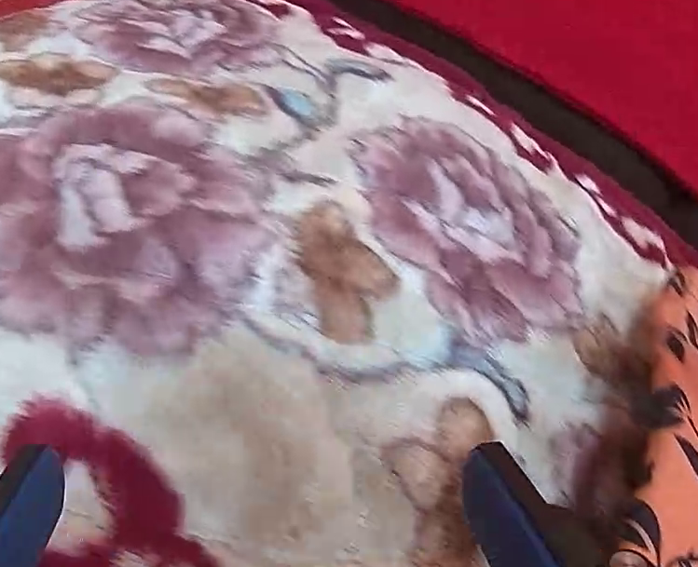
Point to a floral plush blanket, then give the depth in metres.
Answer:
[225, 363], 0.185 metres

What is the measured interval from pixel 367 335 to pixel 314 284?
0.028 m

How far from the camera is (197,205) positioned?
22.1 cm

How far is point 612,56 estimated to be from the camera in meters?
0.406

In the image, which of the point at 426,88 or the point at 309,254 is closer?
the point at 309,254

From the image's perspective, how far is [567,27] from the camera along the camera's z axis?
0.411 m

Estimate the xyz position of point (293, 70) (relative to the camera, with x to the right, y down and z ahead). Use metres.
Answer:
(-0.030, -0.125, 0.319)

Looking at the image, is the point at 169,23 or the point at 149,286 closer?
the point at 149,286

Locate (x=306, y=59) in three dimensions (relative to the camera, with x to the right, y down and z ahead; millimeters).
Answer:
(-23, -139, 335)

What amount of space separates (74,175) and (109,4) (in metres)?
0.191

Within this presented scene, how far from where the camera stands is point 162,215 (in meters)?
0.213

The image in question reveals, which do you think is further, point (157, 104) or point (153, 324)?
point (157, 104)

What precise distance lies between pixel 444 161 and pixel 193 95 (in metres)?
0.135

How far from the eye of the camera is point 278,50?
0.333 metres

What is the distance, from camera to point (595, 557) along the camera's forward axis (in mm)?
76

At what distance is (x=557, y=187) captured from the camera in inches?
13.47

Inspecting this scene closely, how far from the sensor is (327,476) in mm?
179

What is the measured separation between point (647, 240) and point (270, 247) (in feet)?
0.882
